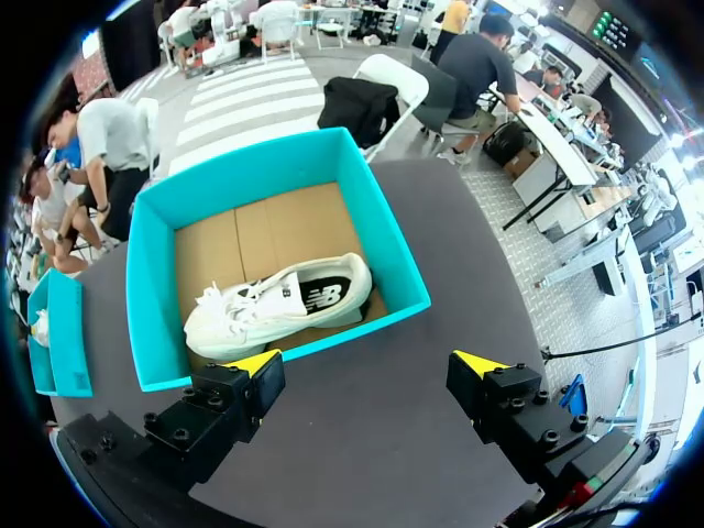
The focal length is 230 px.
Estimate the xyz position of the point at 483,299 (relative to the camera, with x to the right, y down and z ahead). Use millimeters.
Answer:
(231, 58, 418)

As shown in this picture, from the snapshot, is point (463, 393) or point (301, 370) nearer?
point (463, 393)

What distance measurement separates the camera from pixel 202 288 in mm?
326

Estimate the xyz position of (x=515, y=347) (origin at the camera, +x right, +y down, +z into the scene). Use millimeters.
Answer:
(312, 161, 398)

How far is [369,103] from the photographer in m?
0.78

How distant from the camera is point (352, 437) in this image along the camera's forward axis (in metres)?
0.30

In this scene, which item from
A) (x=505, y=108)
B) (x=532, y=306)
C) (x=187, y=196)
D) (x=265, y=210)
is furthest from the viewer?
(x=505, y=108)

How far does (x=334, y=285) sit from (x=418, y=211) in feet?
0.81

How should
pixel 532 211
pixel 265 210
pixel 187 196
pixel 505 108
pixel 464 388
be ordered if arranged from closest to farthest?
pixel 464 388, pixel 187 196, pixel 265 210, pixel 532 211, pixel 505 108

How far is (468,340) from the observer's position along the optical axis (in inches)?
15.15

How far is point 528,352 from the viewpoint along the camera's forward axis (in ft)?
1.31

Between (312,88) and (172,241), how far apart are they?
7.615 feet

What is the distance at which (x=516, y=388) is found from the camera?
0.199 ft

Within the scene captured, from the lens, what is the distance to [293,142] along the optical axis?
30.7 centimetres

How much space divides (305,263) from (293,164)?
7.50 inches

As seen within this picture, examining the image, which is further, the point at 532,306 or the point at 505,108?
the point at 505,108

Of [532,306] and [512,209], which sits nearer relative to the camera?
[532,306]

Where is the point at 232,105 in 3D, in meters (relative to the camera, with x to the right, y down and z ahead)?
(-1.332, -1.638, 1.556)

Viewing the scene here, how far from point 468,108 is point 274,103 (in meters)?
1.69

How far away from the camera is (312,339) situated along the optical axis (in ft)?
1.11

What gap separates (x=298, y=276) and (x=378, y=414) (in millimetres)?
248

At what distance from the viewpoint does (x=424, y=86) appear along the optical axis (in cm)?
72.6

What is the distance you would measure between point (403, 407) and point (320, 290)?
0.23 meters
